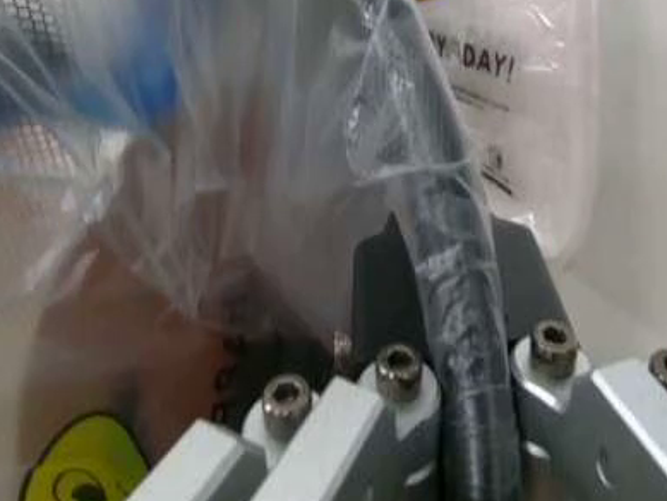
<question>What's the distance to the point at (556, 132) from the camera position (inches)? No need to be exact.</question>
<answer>14in</answer>
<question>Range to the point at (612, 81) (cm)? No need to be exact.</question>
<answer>40cm</answer>
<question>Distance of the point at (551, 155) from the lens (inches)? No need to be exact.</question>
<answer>15in</answer>
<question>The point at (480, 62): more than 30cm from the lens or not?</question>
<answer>yes</answer>
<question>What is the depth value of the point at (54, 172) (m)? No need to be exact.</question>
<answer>0.20m</answer>
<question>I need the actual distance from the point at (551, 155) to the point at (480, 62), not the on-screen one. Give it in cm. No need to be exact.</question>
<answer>7cm</answer>
